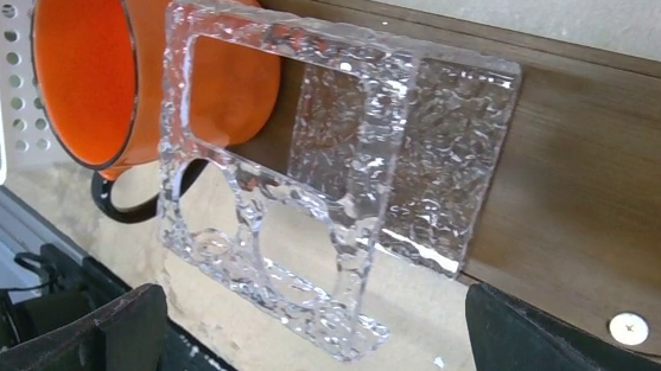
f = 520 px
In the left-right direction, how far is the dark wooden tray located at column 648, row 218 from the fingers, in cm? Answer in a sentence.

Taken left-right from the claw, the dark wooden tray located at column 648, row 218 is located 11.3 cm right.

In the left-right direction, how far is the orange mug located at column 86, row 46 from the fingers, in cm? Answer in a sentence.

Taken left-right from the claw, the orange mug located at column 86, row 46 is located 11.4 cm left.

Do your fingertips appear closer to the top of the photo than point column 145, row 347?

Yes.

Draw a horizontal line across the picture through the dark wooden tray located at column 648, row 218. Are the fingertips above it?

No.

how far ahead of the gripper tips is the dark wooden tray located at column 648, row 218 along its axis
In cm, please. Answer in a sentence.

Counting only the direction the gripper points, the dark wooden tray located at column 648, row 218 is ahead of the jaw tips by 3.3 cm.

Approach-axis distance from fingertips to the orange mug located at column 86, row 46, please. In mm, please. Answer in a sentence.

To be level with the orange mug located at column 86, row 46, the gripper must still advance 150 mm.

